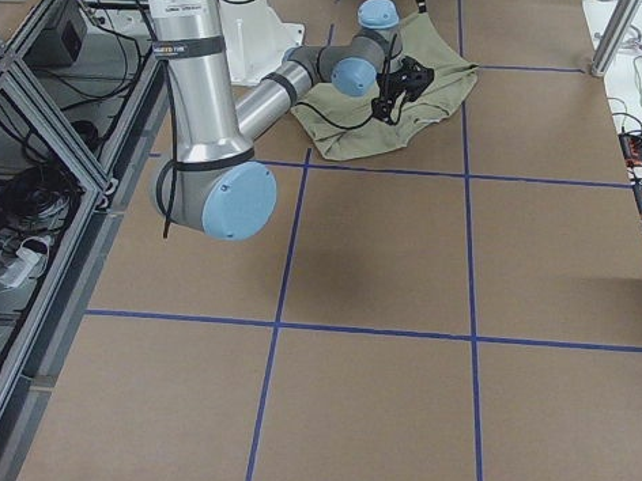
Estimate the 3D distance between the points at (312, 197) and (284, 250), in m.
0.149
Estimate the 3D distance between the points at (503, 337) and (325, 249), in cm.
41.7
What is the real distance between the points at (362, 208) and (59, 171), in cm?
150.0
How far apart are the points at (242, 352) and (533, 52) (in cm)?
115.5
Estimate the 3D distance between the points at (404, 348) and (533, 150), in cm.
61.5
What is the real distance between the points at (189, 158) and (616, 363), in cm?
87.1
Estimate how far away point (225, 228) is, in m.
0.689
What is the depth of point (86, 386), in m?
0.953
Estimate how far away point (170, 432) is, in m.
0.908
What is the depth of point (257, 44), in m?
1.381
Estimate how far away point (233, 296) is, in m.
1.055
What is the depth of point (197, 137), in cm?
67.7
